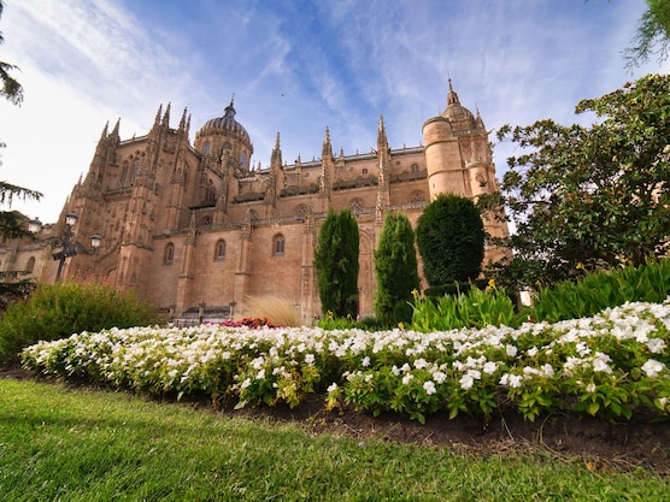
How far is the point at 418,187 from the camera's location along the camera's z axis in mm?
28150

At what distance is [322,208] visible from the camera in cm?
2693

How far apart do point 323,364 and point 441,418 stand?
5.19ft

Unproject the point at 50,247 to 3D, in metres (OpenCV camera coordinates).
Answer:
(-24.94, -0.34, 28.56)

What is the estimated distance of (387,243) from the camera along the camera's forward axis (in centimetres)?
1111

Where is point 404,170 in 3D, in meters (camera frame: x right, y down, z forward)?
(7.13, -8.26, 31.58)

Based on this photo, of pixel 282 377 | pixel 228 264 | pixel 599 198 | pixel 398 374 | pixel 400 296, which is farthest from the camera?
pixel 228 264

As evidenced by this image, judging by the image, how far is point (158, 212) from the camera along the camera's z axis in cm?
2982

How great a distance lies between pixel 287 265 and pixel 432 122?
16.1m

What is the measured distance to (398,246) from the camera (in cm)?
1087

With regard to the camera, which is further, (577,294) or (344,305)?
(344,305)

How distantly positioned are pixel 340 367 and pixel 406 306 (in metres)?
6.37

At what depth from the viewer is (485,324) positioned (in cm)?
476

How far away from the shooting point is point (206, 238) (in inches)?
1069

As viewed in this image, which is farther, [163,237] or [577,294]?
[163,237]

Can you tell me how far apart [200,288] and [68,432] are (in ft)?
80.9

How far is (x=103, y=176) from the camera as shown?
3282cm

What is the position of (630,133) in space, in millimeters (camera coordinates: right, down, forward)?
(6960, -2781, 7035)

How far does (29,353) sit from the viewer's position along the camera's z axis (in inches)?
250

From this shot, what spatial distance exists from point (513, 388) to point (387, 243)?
8.64 m

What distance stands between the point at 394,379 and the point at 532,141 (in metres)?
9.22

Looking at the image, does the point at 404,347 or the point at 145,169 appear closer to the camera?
the point at 404,347

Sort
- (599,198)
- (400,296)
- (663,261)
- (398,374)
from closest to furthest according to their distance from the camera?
(398,374)
(663,261)
(599,198)
(400,296)
